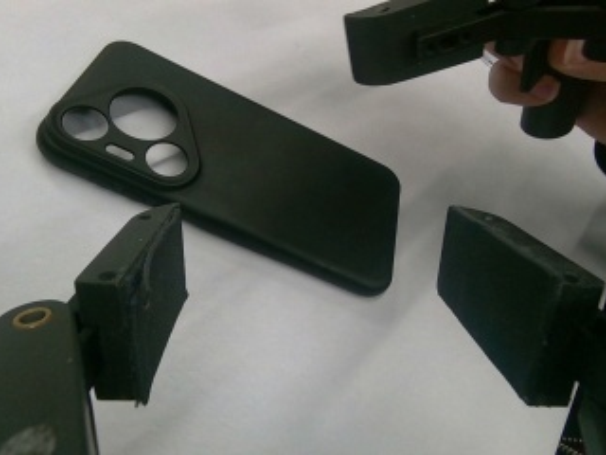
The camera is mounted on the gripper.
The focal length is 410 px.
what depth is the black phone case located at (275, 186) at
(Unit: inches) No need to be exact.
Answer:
7 inches.
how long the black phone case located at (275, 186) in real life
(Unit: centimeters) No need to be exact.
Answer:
16 centimeters.
